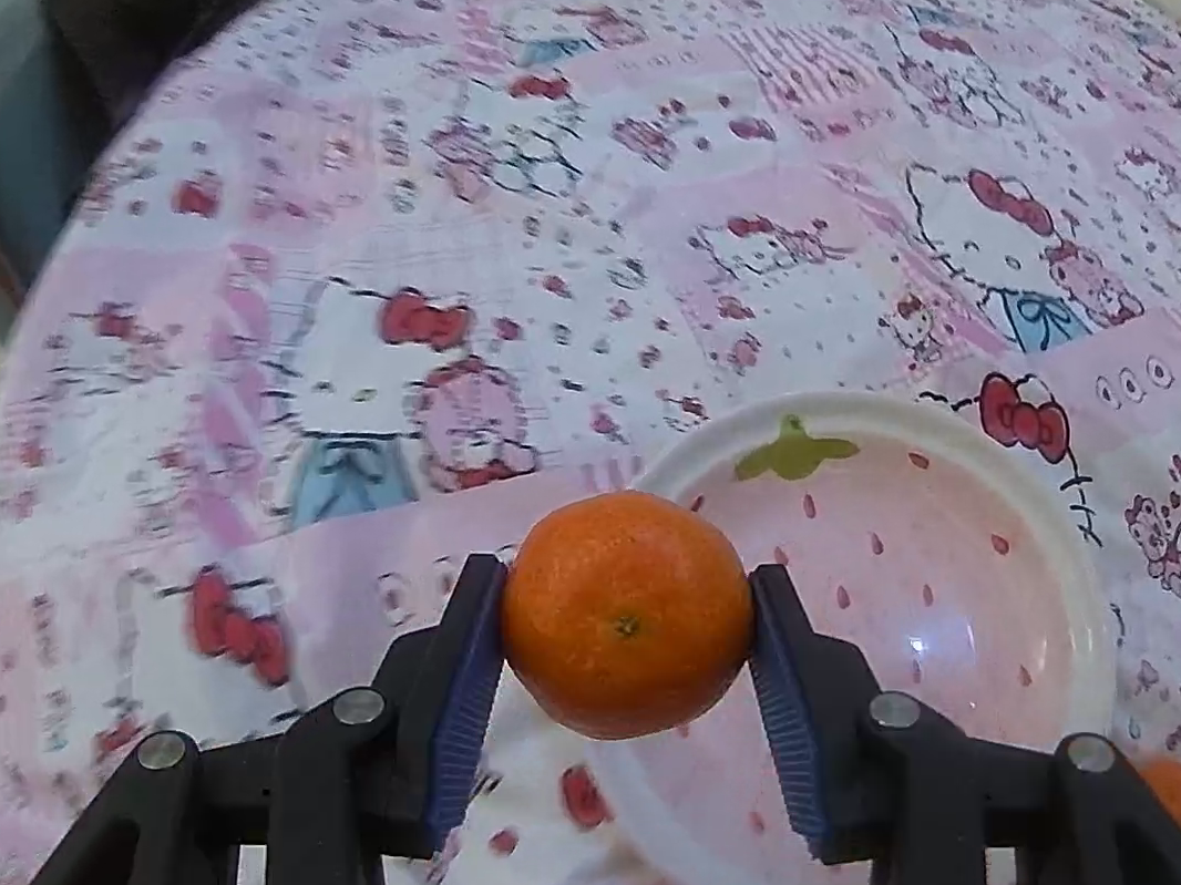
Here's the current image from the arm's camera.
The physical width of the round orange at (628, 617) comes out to 4cm.
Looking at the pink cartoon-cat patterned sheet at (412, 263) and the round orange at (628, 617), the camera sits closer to the round orange.
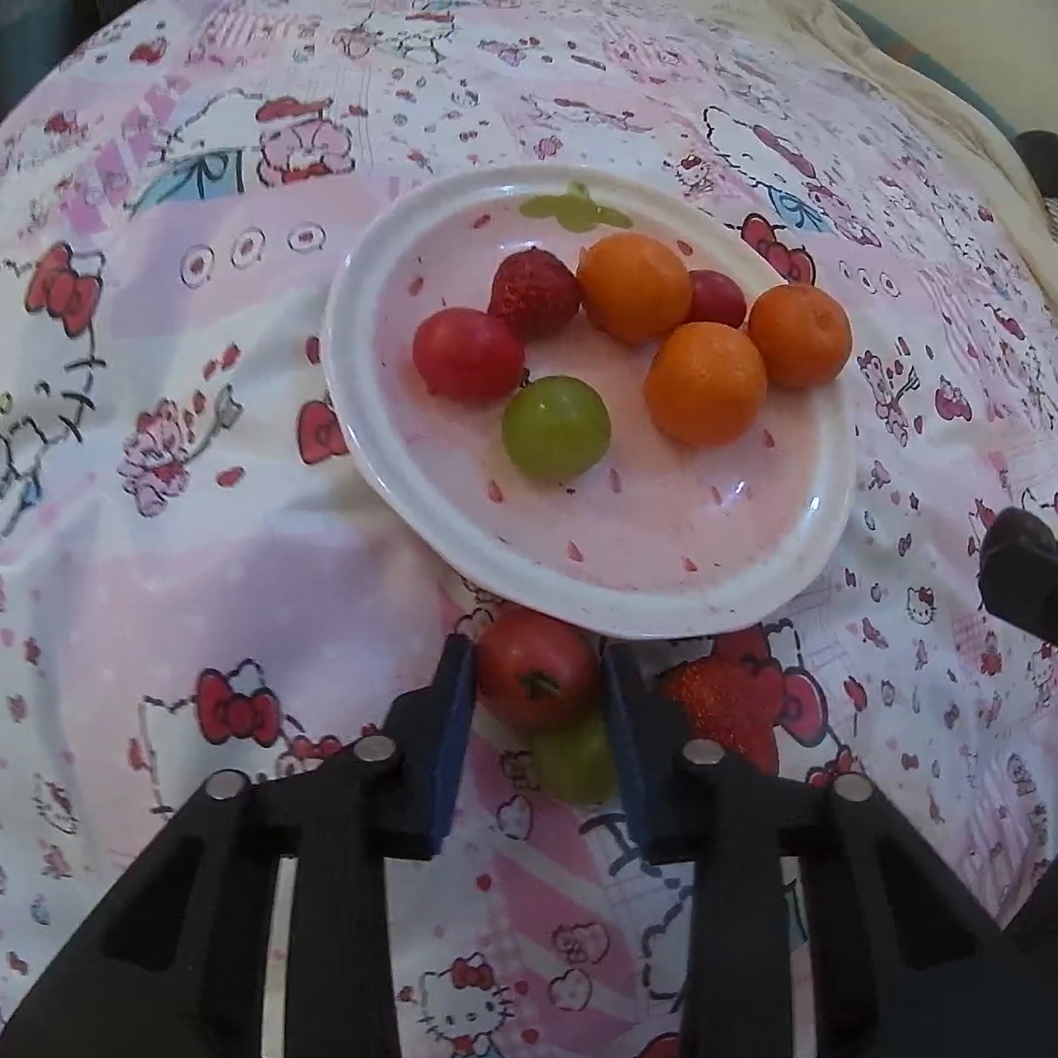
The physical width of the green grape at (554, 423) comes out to 3cm.
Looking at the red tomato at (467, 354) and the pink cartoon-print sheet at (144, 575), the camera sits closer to the pink cartoon-print sheet.
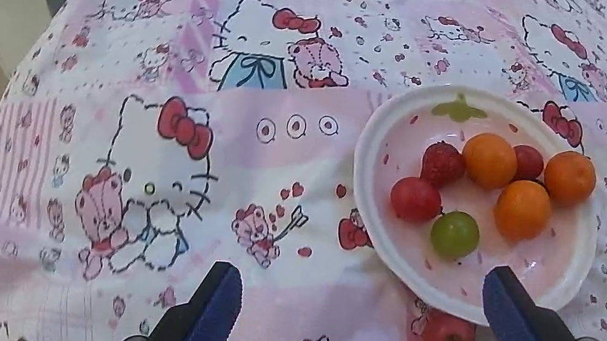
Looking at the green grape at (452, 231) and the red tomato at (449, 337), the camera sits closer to the red tomato.
